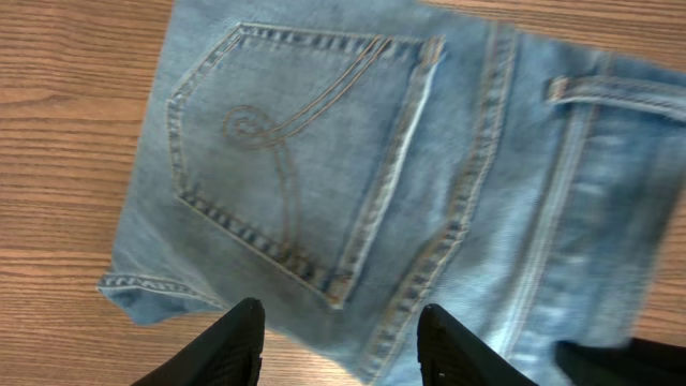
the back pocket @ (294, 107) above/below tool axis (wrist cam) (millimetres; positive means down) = -15
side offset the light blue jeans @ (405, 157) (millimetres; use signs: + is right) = +46
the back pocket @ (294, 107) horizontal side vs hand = left
